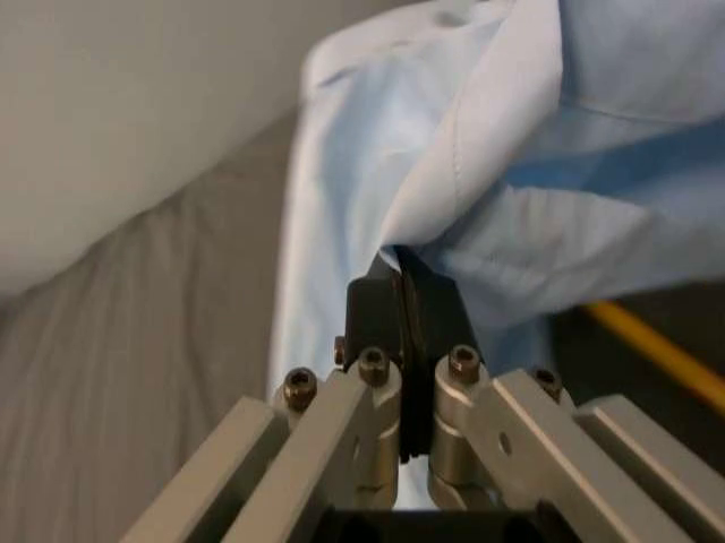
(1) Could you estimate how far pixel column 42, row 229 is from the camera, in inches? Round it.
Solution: 31in.
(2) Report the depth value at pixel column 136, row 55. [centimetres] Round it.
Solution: 51cm.
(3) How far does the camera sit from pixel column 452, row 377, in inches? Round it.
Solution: 4in, roughly.
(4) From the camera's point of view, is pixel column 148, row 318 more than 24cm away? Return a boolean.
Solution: true
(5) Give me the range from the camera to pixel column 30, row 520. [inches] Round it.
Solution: Close to 22in.
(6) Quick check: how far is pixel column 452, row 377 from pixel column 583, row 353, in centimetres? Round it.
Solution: Around 19cm.
